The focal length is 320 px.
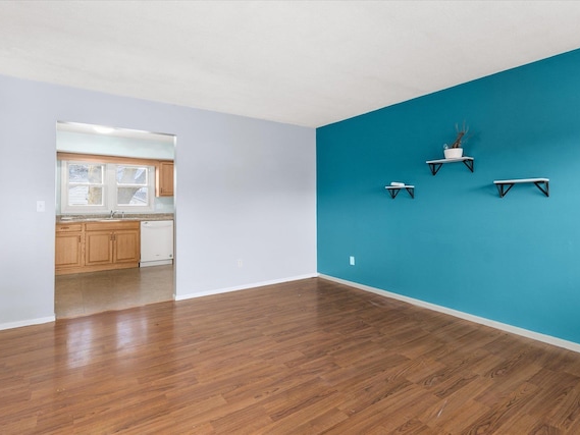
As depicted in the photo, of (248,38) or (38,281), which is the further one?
(38,281)

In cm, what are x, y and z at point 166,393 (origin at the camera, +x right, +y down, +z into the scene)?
(-79, 113, 202)

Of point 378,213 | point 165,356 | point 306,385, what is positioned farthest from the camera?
point 378,213

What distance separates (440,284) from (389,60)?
7.98 feet

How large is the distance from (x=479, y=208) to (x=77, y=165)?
263 inches

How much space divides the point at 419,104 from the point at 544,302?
239 centimetres

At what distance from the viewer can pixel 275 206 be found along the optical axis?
4886mm

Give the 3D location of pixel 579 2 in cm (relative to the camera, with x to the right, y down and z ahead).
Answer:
(181, -135, 206)

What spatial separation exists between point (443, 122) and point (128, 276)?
5171 mm

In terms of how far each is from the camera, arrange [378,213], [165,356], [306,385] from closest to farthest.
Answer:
[306,385] → [165,356] → [378,213]

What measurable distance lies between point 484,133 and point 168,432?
3.60m

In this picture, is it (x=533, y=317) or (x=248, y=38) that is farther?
(x=533, y=317)

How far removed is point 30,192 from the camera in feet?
10.4

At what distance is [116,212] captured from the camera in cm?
644

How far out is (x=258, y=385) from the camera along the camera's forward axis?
214cm

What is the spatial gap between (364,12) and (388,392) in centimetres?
248

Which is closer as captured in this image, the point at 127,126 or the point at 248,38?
the point at 248,38

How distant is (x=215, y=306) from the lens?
12.5 feet

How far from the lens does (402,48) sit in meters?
2.61

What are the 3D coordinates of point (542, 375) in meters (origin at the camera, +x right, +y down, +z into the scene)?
(1.78, 1.11, 2.30)

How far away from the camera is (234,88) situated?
3442 mm

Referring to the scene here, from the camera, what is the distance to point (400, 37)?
95.7 inches

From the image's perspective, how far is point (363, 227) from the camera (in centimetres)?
457
